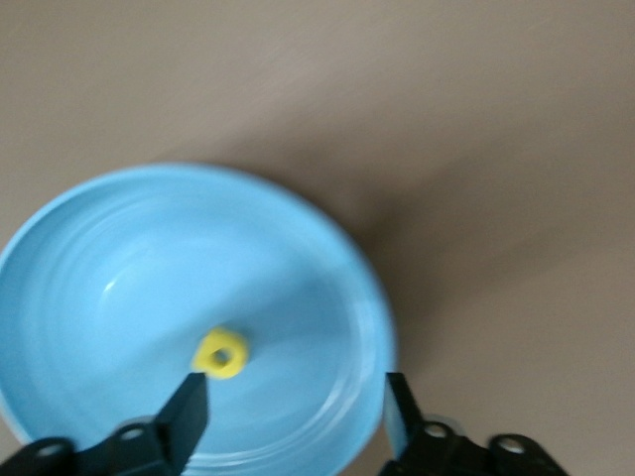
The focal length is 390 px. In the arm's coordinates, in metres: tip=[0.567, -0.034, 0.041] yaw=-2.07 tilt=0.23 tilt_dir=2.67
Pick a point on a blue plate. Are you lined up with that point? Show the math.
Blue plate: pixel (151, 257)
Spot straight below the gripper: (300, 336)
Gap right in the image ≈ -0.073 m
Gap up in the image ≈ 0.044 m
Image right, in the arm's axes = (cos(yaw), sin(yaw)) = (cos(-2.07), sin(-2.07)) = (-0.479, -0.878)
Image up, in the arm's axes = (-sin(yaw), cos(yaw)) = (0.878, -0.479)
Move = gap right × image right + gap up × image up = -0.073 × (-0.479, -0.878) + 0.044 × (0.878, -0.479) = (0.074, 0.043) m
New position = tip + move = (0.567, -0.034) + (0.074, 0.043) = (0.641, 0.009) m
Length of the move = √(0.074² + 0.043²) = 0.086 m
Lined up (within 0.02 m)? 0.086 ≥ 0.02, so no
